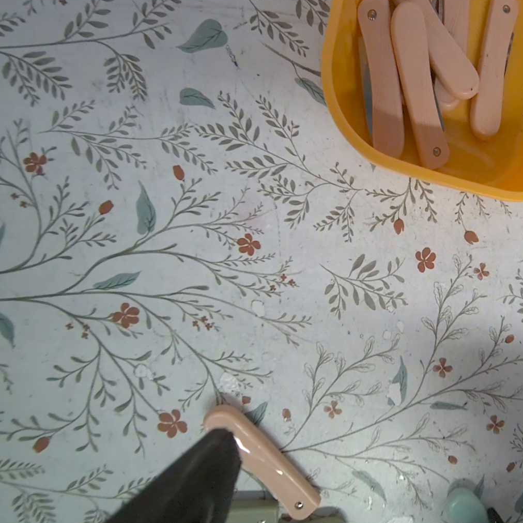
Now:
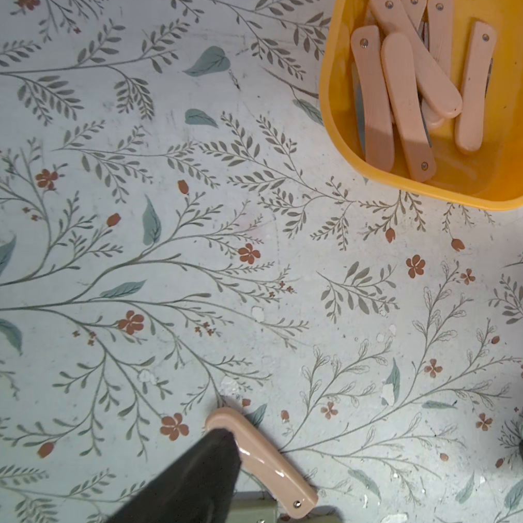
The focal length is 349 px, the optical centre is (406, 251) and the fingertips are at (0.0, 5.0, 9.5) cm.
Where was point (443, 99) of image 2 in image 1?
[458, 78]
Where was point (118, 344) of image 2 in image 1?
[113, 337]
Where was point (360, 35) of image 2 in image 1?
[368, 6]
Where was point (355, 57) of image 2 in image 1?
[362, 30]
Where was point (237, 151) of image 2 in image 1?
[236, 134]
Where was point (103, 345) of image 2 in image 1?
[98, 338]
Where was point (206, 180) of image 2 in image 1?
[203, 166]
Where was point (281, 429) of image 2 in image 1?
[283, 428]
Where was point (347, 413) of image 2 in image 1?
[351, 413]
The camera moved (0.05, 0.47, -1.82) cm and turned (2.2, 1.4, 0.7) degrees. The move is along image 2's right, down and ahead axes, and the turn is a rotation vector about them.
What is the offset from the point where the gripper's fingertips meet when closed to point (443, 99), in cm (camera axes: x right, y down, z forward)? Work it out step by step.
Match in image 1: (458, 78)
Lens distortion: small
With the camera's turn undone = (458, 78) rotated by (-2.2, -1.4, -0.7) degrees = (446, 94)
Shift in y = 94 − 99 = -5 px, too small to triangulate
Estimated depth ≈ 26.0 cm
Right of the camera ≈ 2.8 cm
Down from the camera ≈ -10.6 cm
From the fingertips = (right, down, depth) − fingertips = (2.8, -10.6, 26.0) − (0.0, 5.0, 9.5) = (2.8, -15.6, 16.5) cm
Between the fingers? no
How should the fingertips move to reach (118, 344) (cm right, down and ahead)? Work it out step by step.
Match in image 1: (113, 337)
Lens distortion: small
With the camera's turn undone = (113, 337) rotated by (-2.2, -1.4, -0.7) degrees = (96, 357)
Shift in x = 96 − 118 = -22 px
Pixels from centre = 96 − 406 = -310 px
Depth = (focal length × move right − pixels from centre × move ahead) ÷ shift = (349 × 0.05 − (-310) × (-1.82)) ÷ (-22) = (17.45 − 564.2) ÷ (-22) = -546.75 ÷ (-22) = 24.9 cm
Right of the camera ≈ -20.5 cm
Down from the camera ≈ 6.2 cm
From the fingertips = (right, down, depth) − fingertips = (-20.5, 6.2, 24.9) − (0.0, 5.0, 9.5) = (-20.5, 1.2, 15.4) cm
Between the fingers? no
